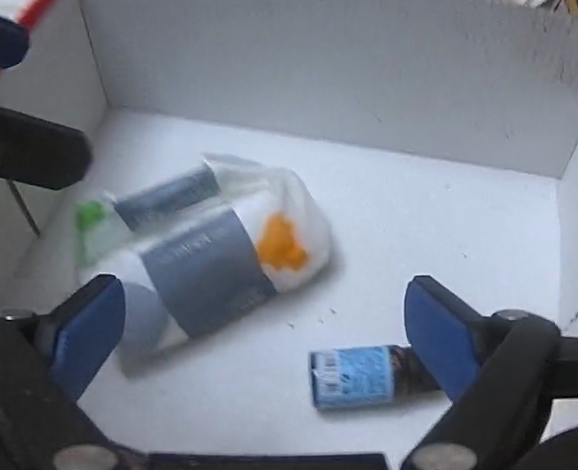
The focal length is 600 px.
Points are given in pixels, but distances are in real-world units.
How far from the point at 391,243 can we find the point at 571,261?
0.092 metres

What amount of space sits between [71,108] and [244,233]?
135mm

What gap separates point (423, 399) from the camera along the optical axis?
261 mm

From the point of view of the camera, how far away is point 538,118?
0.956 ft

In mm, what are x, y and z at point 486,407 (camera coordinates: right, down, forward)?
(25, 22, 72)

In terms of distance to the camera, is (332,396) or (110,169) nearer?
(332,396)

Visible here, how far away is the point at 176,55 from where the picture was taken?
31.7 cm

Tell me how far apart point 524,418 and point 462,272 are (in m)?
0.231

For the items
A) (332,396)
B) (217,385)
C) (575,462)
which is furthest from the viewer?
(217,385)

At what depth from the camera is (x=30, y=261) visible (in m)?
0.301

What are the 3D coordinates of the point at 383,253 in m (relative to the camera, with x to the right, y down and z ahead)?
(0.047, 0.010, 0.304)

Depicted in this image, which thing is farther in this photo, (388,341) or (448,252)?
(448,252)

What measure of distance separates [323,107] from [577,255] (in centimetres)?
15.4

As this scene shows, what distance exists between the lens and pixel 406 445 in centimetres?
25.0

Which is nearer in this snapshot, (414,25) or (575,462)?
(575,462)

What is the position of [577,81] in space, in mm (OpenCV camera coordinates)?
(141, -70, 266)

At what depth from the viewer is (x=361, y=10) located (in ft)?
0.878

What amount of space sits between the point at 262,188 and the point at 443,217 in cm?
10.6

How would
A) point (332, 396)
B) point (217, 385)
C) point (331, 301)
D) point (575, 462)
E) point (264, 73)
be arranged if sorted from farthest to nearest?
point (264, 73)
point (331, 301)
point (217, 385)
point (332, 396)
point (575, 462)

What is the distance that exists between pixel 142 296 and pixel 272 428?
0.079 metres

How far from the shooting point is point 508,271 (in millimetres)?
296

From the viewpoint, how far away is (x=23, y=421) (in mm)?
63

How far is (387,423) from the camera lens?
0.255 m
